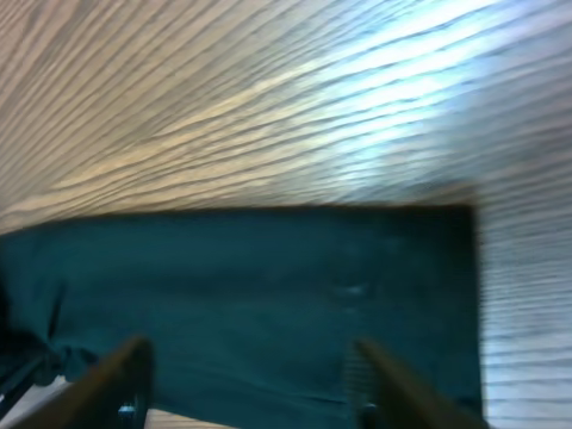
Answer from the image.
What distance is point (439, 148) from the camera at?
19.0 cm
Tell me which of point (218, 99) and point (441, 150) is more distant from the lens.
point (218, 99)
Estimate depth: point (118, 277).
30.3 cm
